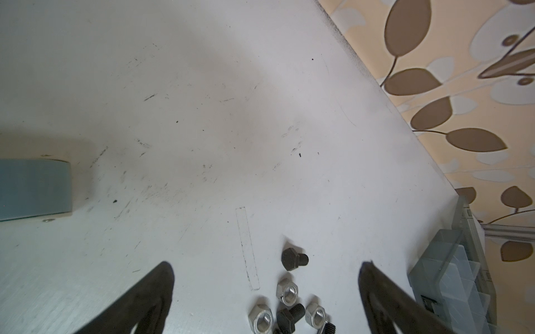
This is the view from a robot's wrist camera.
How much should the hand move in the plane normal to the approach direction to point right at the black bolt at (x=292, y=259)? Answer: 3.2 centimeters right / 10.6 centimeters down
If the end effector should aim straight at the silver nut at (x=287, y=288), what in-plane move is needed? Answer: 2.5 centimeters right / 13.1 centimeters down
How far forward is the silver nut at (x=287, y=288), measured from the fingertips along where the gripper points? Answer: About 7.5 centimeters
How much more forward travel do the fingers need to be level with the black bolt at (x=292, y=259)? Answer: About 9.2 centimeters
